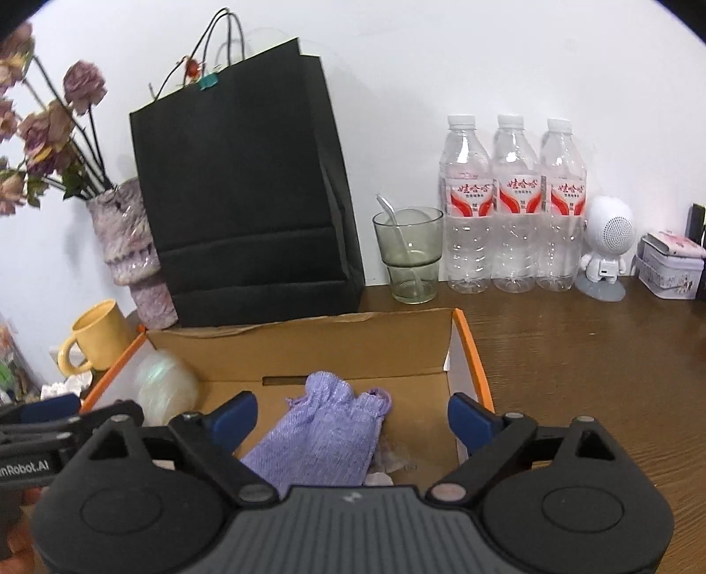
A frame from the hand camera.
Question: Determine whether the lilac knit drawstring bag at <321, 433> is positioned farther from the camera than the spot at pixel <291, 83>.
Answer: no

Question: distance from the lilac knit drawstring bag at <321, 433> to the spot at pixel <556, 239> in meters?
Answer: ~0.356 metres

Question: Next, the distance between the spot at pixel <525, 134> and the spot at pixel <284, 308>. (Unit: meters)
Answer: ~0.383 metres

